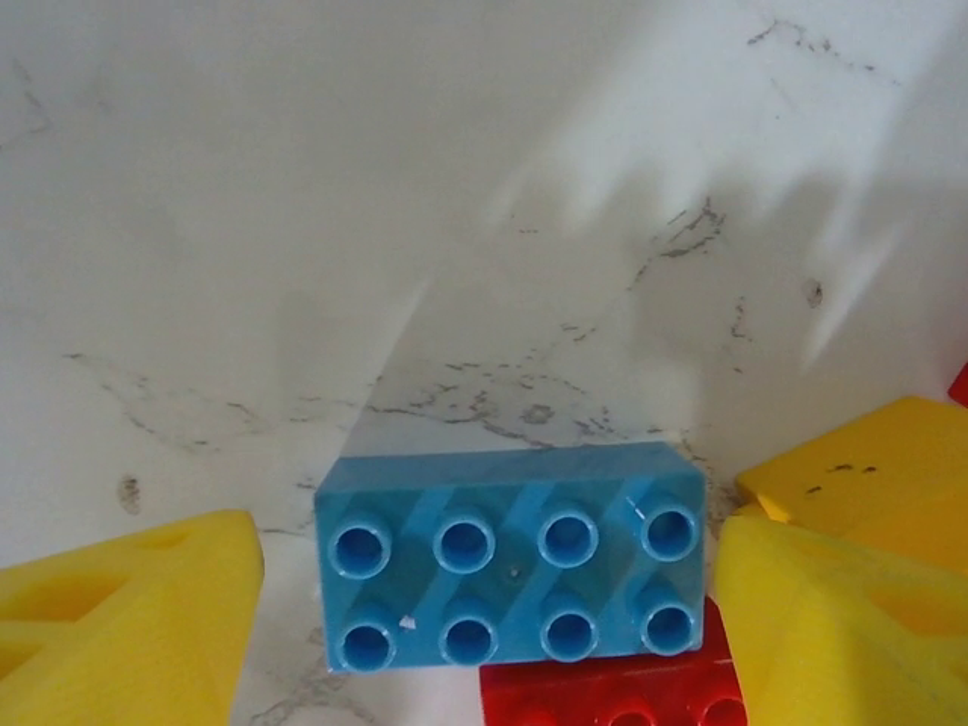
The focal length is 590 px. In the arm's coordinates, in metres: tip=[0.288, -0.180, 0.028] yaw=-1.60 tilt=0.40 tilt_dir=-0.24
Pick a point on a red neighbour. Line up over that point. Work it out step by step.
Red neighbour: pixel (605, 704)
Going straight down, the gripper lands at: (487, 544)
Gap right in the image ~ 0.019 m
Gap up in the image ~ -0.026 m
Image right, in the arm's axes = (cos(yaw), sin(yaw)) = (cos(-1.60), sin(-1.60)) = (-0.029, -1.000)
Image up, in the arm's axes = (-sin(yaw), cos(yaw)) = (1.000, -0.029)
Move = gap right * image right + gap up * image up = 0.019 * (-0.029, -1.000) + (-0.026) * (1.000, -0.029) = (-0.027, -0.018) m
New position = tip + move = (0.288, -0.180) + (-0.027, -0.018) = (0.261, -0.198) m
Distance to move = sqrt((-0.027)**2 + (-0.018)**2) = 0.032 m
Lined up to begin with (within 0.02 m)? 0.032 >= 0.02, so no
